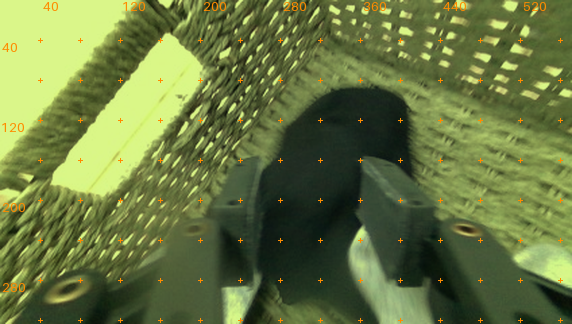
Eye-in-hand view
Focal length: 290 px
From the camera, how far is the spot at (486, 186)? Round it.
~6in

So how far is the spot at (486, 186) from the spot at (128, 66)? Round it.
~7in

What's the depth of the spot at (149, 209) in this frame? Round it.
~7in

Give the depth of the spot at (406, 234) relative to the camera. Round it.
~3in

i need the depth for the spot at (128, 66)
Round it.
~5in

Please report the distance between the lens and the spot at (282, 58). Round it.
~7in

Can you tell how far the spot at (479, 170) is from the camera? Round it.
~6in

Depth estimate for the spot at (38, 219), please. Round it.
~5in

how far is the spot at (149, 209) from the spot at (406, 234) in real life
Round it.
~6in

